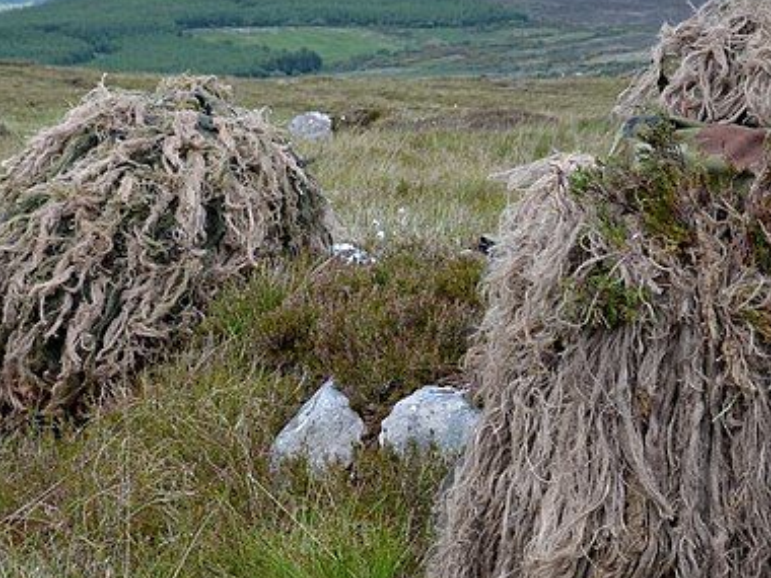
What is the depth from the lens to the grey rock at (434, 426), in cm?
502.7
